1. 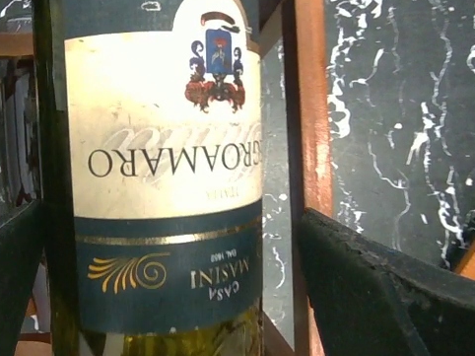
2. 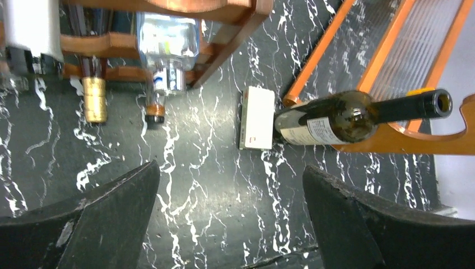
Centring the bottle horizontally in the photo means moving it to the left.
